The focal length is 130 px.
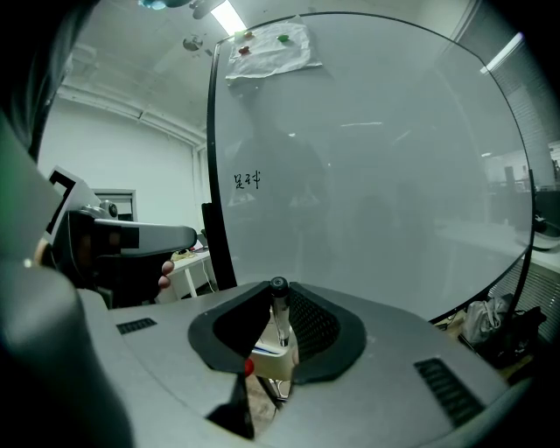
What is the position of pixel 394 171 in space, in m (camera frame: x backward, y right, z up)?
(-0.157, 0.171, 0.075)

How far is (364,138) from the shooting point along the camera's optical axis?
162 millimetres

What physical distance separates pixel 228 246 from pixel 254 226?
6.5 centimetres

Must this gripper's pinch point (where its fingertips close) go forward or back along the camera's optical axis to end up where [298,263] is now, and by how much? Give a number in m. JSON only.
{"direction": "forward", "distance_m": 0.096}

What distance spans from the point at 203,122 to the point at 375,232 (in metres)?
3.45

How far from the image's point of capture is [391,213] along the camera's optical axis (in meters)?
0.16

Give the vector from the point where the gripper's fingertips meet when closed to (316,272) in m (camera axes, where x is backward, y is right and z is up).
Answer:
(-0.091, 0.063, -0.028)

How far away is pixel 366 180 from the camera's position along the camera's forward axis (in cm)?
16.9

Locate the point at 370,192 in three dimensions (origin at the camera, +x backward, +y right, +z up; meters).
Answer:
(-0.169, 0.131, 0.043)

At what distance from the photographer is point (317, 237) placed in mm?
193

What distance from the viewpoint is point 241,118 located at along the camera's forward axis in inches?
7.90

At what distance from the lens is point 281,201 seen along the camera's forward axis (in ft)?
0.66

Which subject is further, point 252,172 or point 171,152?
point 171,152

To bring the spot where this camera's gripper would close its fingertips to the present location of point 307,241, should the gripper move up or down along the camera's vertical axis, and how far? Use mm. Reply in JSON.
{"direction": "up", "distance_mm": 22}

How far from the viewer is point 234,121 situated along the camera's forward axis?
0.670 ft

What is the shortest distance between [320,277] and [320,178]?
0.505 feet

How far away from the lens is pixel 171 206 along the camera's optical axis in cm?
184.2

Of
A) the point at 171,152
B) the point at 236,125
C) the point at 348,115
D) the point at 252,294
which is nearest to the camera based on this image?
the point at 252,294

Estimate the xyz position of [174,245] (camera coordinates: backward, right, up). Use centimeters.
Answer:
(-11.1, -10.6, -2.4)

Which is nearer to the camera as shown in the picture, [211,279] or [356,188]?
[356,188]

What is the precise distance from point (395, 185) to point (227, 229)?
284mm

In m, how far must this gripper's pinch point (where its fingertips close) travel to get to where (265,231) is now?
0.11

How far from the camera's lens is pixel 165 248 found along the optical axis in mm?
104

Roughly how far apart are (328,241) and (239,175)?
178 millimetres

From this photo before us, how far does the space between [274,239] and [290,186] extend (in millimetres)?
86

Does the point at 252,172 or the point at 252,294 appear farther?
the point at 252,172

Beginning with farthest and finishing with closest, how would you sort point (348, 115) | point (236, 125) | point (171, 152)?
point (171, 152), point (236, 125), point (348, 115)
